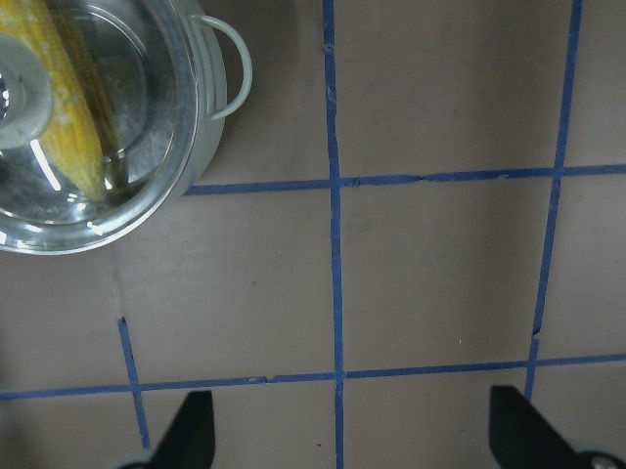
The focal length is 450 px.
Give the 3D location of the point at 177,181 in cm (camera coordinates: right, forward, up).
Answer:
(-10.3, 32.9, 3.7)

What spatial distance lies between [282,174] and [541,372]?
1.304ft

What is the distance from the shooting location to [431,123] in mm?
451

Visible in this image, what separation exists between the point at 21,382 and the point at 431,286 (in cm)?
49.2

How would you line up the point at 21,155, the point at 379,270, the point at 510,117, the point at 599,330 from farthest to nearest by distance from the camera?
the point at 599,330, the point at 379,270, the point at 510,117, the point at 21,155

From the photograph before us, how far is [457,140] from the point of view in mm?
458

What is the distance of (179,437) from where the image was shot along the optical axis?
11.6 cm

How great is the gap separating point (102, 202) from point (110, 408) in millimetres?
296

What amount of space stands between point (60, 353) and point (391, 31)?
499 millimetres

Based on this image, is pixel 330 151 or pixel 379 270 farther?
pixel 379 270

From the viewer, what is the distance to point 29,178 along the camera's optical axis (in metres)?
0.378

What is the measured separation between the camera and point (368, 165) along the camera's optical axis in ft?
1.518

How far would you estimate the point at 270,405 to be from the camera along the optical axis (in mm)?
551

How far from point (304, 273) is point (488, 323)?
0.736ft

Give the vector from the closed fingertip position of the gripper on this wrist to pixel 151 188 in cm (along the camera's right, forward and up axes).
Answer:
(-13.5, 17.6, 9.2)

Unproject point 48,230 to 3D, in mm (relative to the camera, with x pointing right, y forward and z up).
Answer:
(-206, 343, 1)

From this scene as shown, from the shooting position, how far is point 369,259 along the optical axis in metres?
0.496

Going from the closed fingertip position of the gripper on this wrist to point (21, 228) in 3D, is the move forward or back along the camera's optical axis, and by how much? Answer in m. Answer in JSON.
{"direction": "forward", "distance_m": 0.183}

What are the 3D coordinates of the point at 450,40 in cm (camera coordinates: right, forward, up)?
(12.4, 42.7, 18.1)

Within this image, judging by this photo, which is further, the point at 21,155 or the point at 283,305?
the point at 283,305

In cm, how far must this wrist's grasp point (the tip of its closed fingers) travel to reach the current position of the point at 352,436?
45.9

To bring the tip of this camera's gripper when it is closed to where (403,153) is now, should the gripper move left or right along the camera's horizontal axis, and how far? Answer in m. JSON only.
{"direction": "right", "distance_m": 0.075}

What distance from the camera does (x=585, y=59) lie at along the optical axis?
43.7 cm

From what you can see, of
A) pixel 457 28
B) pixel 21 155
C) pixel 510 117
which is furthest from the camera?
pixel 510 117

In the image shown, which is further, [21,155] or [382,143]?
[382,143]

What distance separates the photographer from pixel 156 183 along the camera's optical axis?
334 mm

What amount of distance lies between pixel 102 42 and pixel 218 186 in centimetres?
16.2
